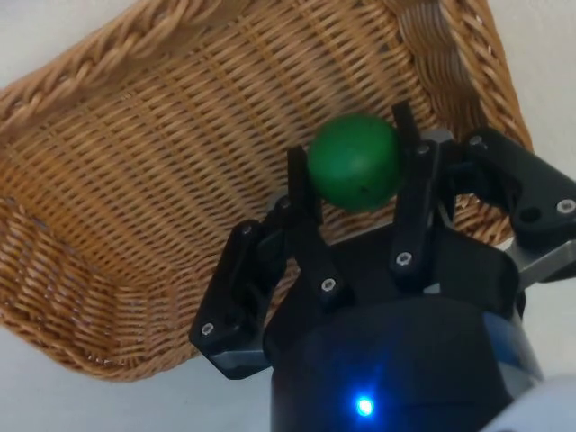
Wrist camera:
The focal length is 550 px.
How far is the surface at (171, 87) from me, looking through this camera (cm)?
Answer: 28.2 centimetres
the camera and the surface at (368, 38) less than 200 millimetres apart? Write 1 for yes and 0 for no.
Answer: 0
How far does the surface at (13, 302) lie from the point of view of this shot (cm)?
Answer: 32.2 centimetres
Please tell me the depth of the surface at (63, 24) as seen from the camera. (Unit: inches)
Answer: 10.7 inches
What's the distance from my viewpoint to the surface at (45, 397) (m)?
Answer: 0.491 metres
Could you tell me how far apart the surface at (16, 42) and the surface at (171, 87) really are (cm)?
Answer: 7.9 centimetres
